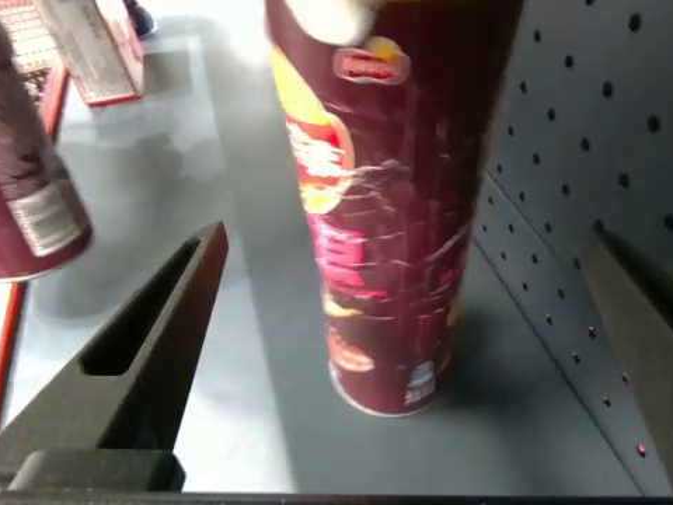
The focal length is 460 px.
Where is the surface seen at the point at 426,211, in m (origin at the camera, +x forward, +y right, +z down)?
(0.130, 0.026, -0.012)

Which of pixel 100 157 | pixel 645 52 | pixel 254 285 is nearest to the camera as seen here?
pixel 645 52

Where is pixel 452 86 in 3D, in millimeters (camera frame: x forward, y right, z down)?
(103, 27, -38)

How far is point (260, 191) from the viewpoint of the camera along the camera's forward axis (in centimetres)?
37.0

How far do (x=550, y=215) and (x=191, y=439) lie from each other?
221 millimetres

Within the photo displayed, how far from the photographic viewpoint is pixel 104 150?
42.2 cm

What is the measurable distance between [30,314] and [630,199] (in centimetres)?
34.2

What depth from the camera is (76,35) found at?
412 mm

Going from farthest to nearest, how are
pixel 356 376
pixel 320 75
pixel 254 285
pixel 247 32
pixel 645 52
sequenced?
pixel 247 32 > pixel 254 285 > pixel 356 376 > pixel 645 52 > pixel 320 75

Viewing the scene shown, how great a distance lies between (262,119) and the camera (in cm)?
43.4

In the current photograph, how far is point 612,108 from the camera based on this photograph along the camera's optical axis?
169mm

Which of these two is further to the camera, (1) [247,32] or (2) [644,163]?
(1) [247,32]

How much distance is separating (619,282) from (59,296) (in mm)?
326

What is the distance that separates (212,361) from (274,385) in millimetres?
41

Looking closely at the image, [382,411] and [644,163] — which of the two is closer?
[644,163]

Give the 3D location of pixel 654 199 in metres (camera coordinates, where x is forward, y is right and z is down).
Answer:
(0.160, 0.118, -0.020)

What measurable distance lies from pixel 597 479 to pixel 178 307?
225 millimetres

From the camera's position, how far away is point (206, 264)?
0.11 m

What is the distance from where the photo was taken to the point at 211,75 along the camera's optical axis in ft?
1.62

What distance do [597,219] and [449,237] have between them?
3.59 inches

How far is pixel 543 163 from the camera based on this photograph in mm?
219

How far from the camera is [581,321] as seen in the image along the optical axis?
0.724 ft
